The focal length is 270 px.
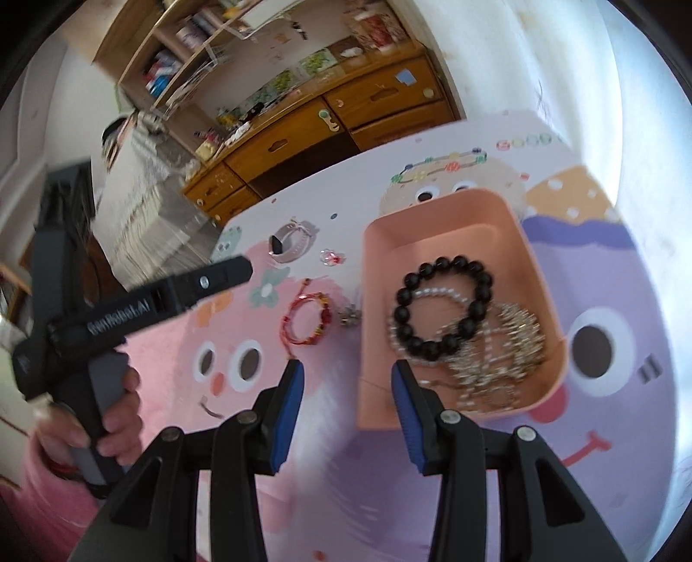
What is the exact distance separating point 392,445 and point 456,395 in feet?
0.20

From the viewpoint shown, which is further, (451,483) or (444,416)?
(444,416)

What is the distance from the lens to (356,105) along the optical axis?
65.9 centimetres

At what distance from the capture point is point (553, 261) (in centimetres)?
17.2

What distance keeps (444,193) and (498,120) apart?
0.18 meters

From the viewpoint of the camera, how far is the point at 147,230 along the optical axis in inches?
44.94

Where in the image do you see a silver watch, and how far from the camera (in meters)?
[292, 244], 0.371 meters

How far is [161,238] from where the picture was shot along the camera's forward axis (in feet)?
3.92

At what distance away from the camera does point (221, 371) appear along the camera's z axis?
1.083ft

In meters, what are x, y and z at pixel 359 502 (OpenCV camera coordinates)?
(0.010, 0.165, 0.167)

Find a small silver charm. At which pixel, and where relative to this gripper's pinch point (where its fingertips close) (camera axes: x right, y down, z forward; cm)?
(350, 318), offset (0.2, -1.7, 12.7)

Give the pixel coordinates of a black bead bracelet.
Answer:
(441,298)

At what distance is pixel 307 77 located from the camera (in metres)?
0.96

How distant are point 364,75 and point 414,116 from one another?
20.3cm

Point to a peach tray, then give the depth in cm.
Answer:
[441,216], 22.5 cm

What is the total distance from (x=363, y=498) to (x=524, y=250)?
223mm

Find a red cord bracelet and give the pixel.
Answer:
(307,320)

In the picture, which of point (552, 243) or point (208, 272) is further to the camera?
point (552, 243)

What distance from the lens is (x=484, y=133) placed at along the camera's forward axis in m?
0.28

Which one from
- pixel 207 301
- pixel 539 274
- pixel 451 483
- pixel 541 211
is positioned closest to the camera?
pixel 451 483

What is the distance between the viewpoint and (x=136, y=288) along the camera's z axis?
0.09 meters

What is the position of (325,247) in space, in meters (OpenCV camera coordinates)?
(-0.028, -0.064, 0.331)
